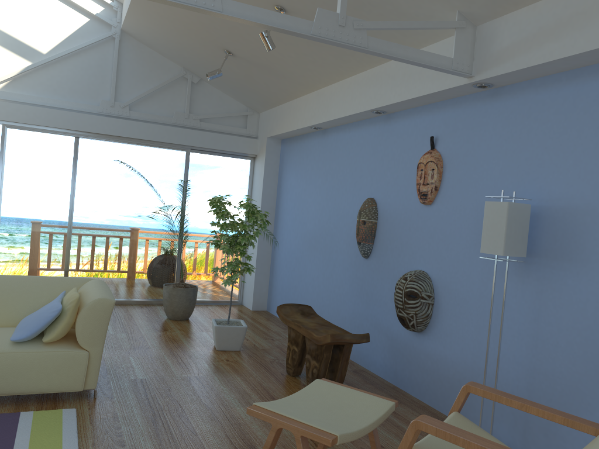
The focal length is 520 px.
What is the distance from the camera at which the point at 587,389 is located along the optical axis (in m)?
2.62

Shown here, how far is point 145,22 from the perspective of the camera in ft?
18.2

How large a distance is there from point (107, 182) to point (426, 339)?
4.18m

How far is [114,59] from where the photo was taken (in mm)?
6059

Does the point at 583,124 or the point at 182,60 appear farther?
the point at 182,60

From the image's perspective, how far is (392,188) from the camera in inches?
170

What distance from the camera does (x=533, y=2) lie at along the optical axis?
9.34 feet

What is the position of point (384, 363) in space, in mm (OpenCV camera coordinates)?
(690, 1139, 4236)

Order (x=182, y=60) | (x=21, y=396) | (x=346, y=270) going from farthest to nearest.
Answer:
(x=182, y=60) → (x=346, y=270) → (x=21, y=396)

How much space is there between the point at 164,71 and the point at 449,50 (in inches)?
157

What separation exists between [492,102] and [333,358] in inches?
82.6

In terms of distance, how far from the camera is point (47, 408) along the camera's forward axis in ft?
10.1

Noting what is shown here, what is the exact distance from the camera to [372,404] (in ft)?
8.07

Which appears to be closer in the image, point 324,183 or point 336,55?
point 336,55

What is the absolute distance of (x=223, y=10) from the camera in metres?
2.59

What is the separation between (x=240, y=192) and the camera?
687 centimetres

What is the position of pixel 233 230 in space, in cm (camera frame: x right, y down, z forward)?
(-59, 5, 463)

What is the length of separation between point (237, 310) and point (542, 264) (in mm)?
4287

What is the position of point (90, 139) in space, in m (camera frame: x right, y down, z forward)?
(-2.43, -0.99, 6.03)

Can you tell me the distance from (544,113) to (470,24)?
0.74 m

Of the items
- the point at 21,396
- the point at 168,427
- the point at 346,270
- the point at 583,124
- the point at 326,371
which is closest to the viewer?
the point at 583,124

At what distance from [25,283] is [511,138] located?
3.44 m

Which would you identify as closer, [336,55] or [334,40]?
[334,40]
